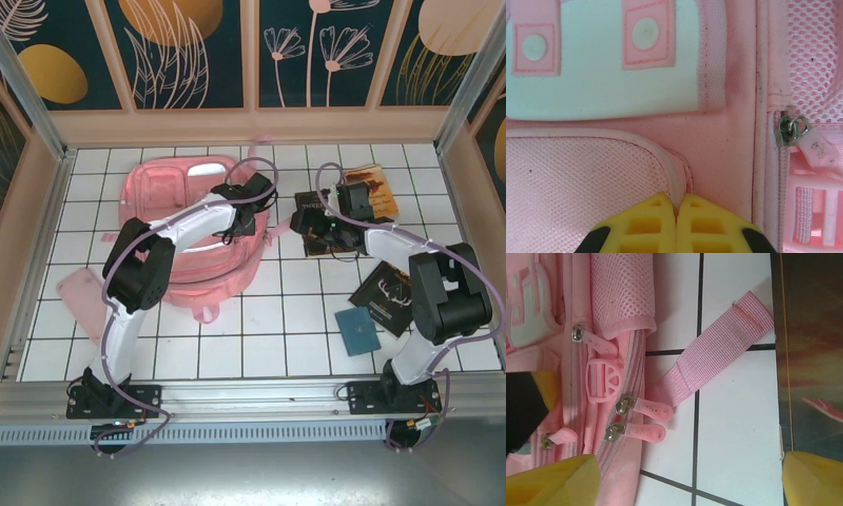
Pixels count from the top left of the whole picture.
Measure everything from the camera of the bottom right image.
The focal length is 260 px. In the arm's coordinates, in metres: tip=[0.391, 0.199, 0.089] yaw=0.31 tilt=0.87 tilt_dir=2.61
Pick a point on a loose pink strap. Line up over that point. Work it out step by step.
Loose pink strap: pixel (717, 352)
Going straight down, the gripper lands at: (771, 442)
Offset right in the image ≈ -0.033 m
Offset up in the image ≈ 0.059 m
Image right, in the arm's axes = (cos(yaw), sin(yaw)) = (cos(0.31), sin(0.31)) = (0.952, 0.305)
Image up, in the arm's axes = (-sin(yaw), cos(yaw)) = (-0.305, 0.952)
Move = offset right × image right + offset up × image up = -0.033 × (0.952, 0.305) + 0.059 × (-0.305, 0.952) = (-0.049, 0.046) m
Goal = tip + move = (0.391, 0.199) + (-0.049, 0.046) = (0.342, 0.245) m
Length of the move = √((-0.049)² + 0.046²) = 0.067 m
Lined up to begin with (within 0.02 m)? 0.067 ≥ 0.02, so no
